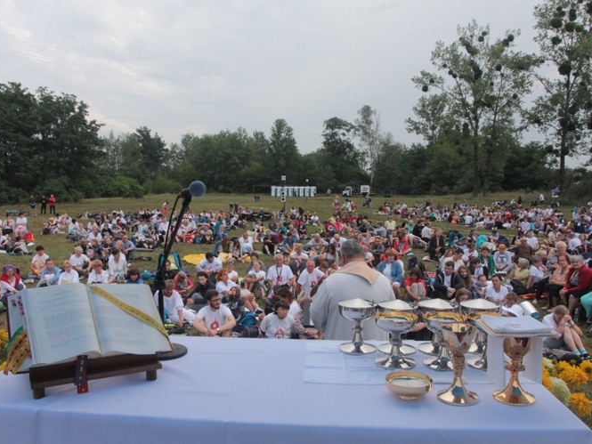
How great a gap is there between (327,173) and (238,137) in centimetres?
1613

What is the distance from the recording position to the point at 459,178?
56.6 m

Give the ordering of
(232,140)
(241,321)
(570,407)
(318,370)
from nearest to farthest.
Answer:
(318,370) → (570,407) → (241,321) → (232,140)

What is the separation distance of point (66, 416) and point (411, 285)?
22.7ft

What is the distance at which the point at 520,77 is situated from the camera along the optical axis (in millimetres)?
41779

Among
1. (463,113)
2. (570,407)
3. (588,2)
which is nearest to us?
(570,407)

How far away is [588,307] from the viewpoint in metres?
7.72

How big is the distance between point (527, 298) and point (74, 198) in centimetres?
3894

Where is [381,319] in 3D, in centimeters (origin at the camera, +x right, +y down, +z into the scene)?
(40, 46, 204)

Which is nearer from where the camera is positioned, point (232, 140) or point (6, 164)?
point (6, 164)

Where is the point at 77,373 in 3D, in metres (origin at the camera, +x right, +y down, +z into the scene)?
(-0.85, 0.59, 1.69)

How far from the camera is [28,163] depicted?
125 ft

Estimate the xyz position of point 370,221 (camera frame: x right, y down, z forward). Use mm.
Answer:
(4863, -58, 28510)

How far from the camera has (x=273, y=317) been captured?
617 cm

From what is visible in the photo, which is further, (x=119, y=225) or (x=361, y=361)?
(x=119, y=225)

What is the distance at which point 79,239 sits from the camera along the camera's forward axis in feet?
54.3

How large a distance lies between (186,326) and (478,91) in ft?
140

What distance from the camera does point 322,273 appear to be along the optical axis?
889 cm

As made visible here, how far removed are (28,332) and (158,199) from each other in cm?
4795

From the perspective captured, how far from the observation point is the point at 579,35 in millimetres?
38333

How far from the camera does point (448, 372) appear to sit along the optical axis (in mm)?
1972

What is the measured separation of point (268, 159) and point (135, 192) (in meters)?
23.8

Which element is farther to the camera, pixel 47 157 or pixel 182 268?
pixel 47 157
